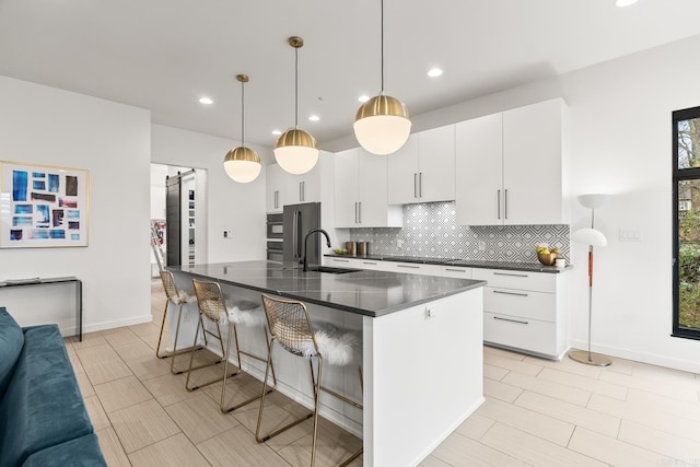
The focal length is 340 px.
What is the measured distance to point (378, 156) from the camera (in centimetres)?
491

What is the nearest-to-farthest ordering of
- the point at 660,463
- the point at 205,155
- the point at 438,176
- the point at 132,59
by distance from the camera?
the point at 660,463 < the point at 132,59 < the point at 438,176 < the point at 205,155

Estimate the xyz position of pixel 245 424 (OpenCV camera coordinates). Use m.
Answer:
(-0.67, 1.23, 2.21)

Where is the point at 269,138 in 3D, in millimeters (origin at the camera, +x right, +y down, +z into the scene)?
(-1426, -1688, 6090)

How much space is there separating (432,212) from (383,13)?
2.68 m

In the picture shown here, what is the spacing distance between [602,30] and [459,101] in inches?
66.8

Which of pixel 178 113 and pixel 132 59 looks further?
pixel 178 113

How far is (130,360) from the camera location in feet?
11.0

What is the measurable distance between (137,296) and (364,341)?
4243 millimetres

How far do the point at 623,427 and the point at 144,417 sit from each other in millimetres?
3109

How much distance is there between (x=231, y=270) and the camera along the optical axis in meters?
3.10

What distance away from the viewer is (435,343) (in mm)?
1985

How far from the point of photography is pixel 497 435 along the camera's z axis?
6.83 ft

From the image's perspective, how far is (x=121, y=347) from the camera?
3.72m

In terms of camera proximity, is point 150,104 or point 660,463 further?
point 150,104

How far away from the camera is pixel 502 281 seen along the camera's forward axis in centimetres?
355

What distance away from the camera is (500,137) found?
12.3 ft

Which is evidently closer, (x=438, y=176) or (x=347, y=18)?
(x=347, y=18)

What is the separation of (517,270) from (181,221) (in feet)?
20.7

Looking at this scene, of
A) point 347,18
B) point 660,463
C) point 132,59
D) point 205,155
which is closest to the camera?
point 660,463

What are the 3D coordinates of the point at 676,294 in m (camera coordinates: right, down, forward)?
(2.96, 0.56, 3.11)

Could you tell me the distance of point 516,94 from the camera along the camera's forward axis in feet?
13.0

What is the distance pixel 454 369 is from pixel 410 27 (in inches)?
103
